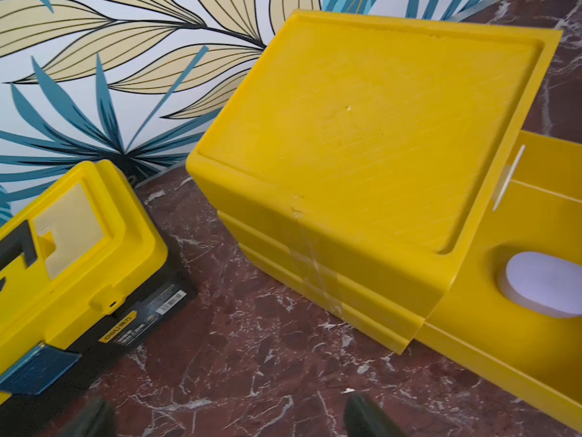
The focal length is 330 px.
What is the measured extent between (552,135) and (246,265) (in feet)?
1.36

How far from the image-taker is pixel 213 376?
39.6 cm

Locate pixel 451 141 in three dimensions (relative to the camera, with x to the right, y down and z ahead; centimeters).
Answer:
(9.8, -4.5, 23.0)

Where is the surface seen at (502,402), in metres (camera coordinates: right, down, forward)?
(0.196, 0.165, 0.354)

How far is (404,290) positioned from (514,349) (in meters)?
0.15

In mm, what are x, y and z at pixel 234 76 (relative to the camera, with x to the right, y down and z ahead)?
(-95, -217, 527)

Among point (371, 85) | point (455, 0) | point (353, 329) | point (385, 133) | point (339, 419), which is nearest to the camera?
point (385, 133)

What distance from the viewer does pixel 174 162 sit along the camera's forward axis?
598 millimetres

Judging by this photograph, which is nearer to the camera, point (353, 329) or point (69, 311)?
point (69, 311)

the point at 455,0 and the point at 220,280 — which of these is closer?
the point at 220,280

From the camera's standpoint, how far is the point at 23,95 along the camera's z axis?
15.61 inches

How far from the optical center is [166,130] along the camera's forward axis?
1.778 feet

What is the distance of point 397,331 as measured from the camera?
0.988ft

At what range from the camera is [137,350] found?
1.388 feet

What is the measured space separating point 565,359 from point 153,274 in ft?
1.18

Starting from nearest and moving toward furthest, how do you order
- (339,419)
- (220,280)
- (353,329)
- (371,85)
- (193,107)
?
(371,85), (339,419), (353,329), (220,280), (193,107)

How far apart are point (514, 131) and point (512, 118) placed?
10 millimetres

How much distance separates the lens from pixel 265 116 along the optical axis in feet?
0.88

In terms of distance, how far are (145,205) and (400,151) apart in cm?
45.1

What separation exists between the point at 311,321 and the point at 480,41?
11.80 inches

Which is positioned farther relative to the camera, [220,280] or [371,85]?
[220,280]

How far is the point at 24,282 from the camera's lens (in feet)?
0.95

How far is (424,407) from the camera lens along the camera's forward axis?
358mm
